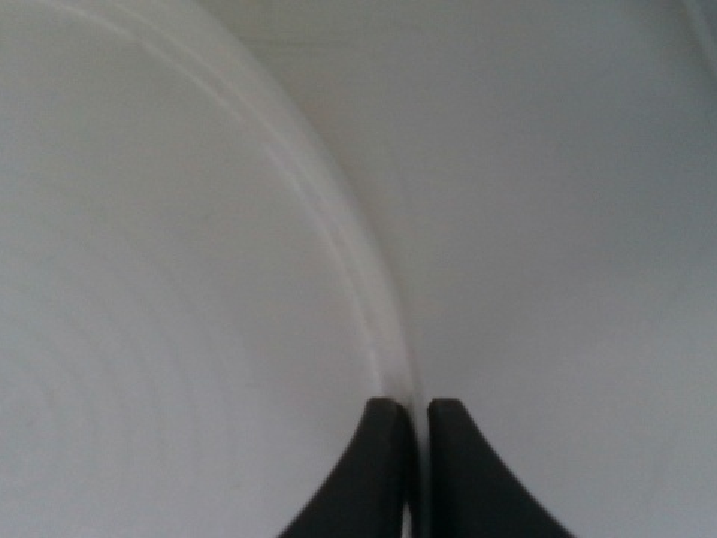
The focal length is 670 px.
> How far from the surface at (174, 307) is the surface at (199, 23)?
59mm.
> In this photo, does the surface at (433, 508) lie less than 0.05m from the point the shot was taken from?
No.
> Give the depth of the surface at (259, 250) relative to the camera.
137mm.
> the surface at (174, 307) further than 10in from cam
No.
